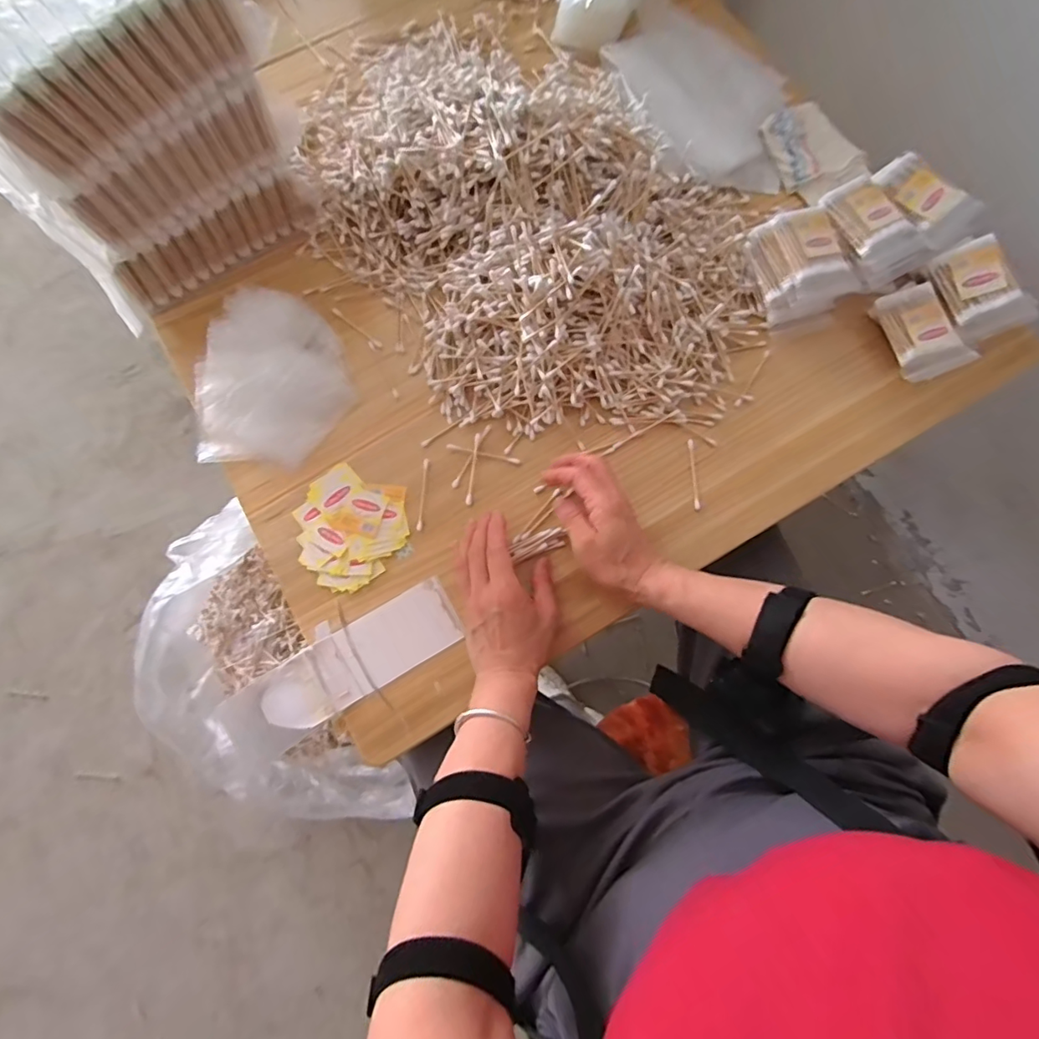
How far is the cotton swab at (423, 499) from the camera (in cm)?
48.8
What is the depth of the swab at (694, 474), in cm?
48.4
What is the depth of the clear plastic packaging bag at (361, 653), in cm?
45.6
